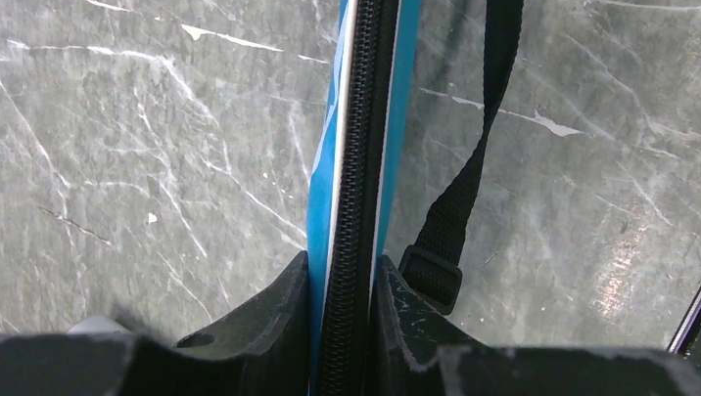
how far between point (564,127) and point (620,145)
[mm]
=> 36 mm
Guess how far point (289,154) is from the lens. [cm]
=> 35.1 cm
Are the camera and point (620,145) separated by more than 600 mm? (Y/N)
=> N
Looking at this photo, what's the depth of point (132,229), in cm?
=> 42.4 cm
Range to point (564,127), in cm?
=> 27.6 cm
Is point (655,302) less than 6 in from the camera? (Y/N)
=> N
